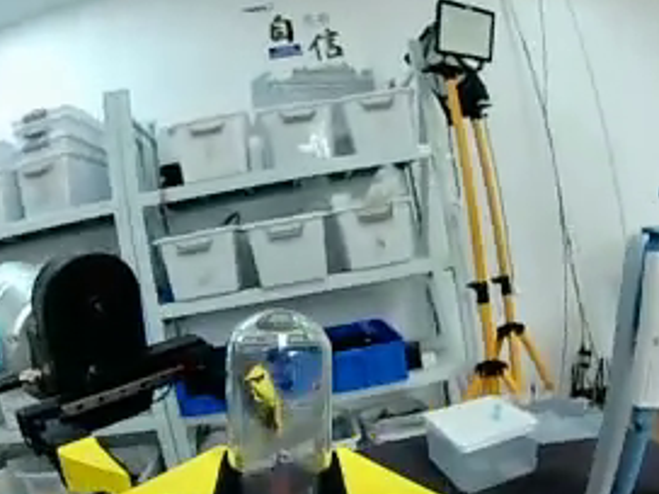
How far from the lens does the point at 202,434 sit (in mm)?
2125

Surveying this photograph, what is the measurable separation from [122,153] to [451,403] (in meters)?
1.792

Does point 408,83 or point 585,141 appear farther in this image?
point 585,141

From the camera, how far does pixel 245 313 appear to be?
234.7 centimetres

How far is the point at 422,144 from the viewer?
1.914 meters

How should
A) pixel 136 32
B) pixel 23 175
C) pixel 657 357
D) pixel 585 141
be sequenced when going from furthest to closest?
pixel 585 141
pixel 136 32
pixel 23 175
pixel 657 357

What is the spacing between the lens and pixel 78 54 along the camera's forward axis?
2.305m

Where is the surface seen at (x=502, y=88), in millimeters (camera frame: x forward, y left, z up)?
(2509, -924, 838)

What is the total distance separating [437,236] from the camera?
220.2 cm

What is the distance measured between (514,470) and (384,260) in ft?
4.368

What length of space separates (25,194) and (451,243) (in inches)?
65.76

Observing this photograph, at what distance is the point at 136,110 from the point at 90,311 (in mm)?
2296

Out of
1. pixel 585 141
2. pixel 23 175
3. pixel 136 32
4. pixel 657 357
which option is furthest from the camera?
pixel 585 141

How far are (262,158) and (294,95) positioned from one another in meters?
0.560

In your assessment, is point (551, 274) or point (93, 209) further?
point (551, 274)

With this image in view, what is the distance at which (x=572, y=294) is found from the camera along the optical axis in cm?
249.2

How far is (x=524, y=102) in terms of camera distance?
2519 mm

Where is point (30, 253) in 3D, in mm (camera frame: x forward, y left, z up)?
(2120, 1406, -17)

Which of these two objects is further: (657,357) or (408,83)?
(408,83)

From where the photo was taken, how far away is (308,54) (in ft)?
7.914

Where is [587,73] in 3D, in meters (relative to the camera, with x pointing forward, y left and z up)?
(2.579, -1.510, 1.006)

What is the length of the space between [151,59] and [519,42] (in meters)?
1.960

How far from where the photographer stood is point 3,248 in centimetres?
211.8
